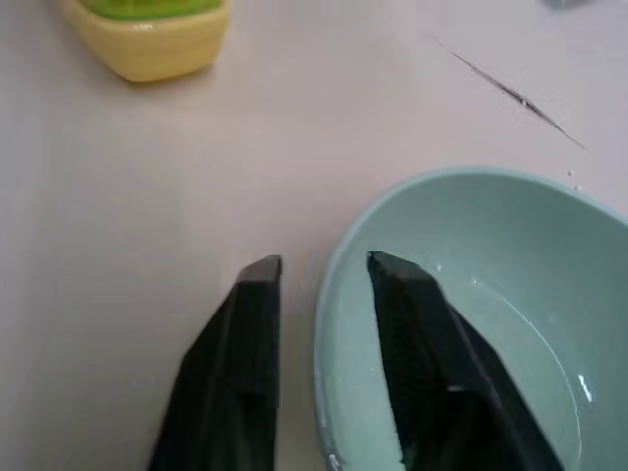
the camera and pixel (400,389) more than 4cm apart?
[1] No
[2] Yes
2
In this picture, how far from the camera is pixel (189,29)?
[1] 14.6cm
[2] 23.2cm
1
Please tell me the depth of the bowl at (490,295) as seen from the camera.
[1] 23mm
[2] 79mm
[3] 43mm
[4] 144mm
4
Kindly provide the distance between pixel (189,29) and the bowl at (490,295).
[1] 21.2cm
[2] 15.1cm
2
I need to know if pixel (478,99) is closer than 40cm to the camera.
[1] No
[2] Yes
2
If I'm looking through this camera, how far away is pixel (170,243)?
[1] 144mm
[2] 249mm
1
